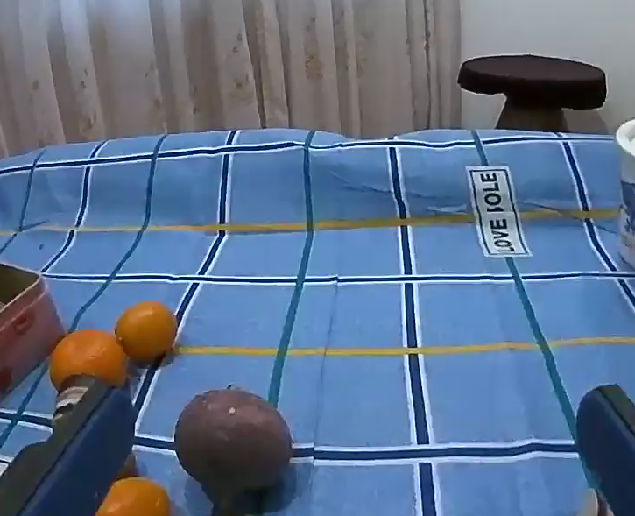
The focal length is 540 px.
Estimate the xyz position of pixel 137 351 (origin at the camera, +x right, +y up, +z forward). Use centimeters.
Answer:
(-10.7, -5.6, 30.5)

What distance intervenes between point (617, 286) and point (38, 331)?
39.4 cm

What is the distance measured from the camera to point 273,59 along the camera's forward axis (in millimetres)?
1559

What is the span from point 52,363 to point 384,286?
0.722 feet

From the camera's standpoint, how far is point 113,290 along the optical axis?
390 mm

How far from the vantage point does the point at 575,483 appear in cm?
20.5

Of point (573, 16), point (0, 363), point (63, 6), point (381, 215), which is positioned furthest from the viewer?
point (573, 16)

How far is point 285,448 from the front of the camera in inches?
8.62

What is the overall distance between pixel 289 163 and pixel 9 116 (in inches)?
36.77

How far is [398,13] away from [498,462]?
208.7cm

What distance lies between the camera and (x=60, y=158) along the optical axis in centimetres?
52.7

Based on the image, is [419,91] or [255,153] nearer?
[255,153]

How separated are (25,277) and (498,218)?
1.185 feet

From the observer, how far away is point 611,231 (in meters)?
0.393

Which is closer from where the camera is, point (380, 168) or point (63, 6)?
point (380, 168)

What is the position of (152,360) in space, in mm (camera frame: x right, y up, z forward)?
(-101, -63, 316)

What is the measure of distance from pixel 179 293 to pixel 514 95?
73.98 inches

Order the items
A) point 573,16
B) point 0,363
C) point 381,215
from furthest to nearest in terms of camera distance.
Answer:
point 573,16 > point 381,215 > point 0,363

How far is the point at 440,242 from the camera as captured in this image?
0.408m

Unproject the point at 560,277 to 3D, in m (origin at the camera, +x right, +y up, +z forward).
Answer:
(0.171, -0.015, 0.353)

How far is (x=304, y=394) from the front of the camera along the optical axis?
11.03 inches

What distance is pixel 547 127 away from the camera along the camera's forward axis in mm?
1946

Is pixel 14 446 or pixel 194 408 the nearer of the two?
pixel 194 408
